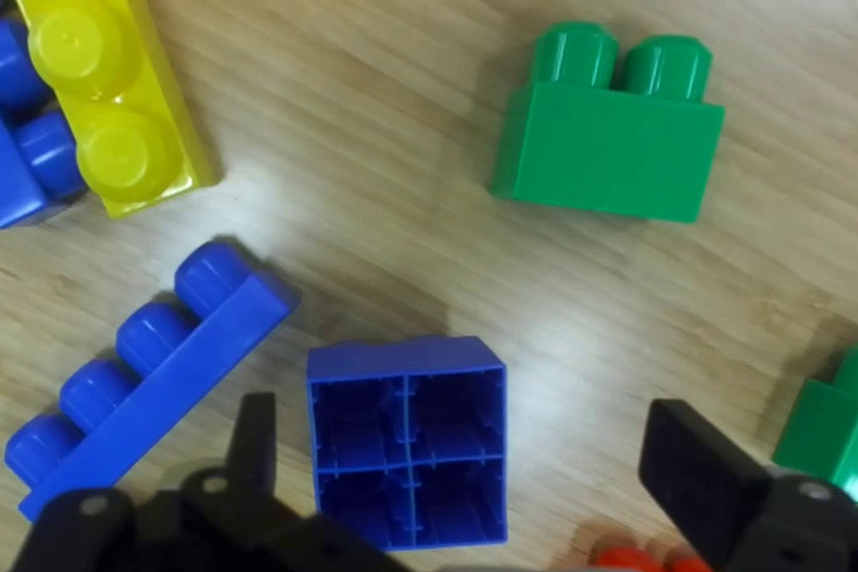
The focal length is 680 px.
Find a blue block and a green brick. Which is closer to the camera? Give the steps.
Blue block: pixel (73, 451), depth ≈ 25.4 cm
Green brick: pixel (605, 149), depth ≈ 22.3 cm
Compare the depths: 22.3 < 25.4
Closer to the camera: green brick
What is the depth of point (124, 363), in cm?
27.3
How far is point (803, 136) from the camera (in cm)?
25.3
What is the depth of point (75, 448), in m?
0.254
